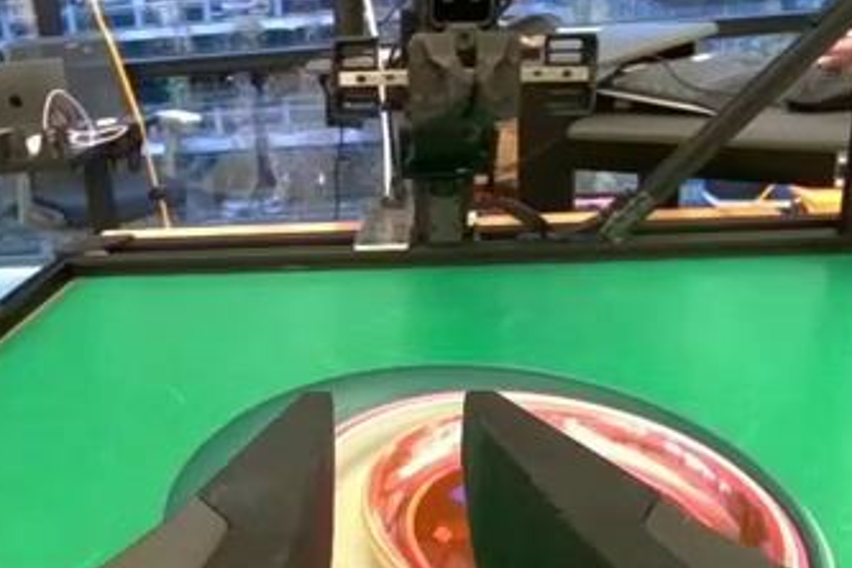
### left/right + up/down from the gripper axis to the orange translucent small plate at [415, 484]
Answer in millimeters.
right: 30 mm, down: 139 mm

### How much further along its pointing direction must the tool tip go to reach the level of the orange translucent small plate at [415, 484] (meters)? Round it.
0.19 m

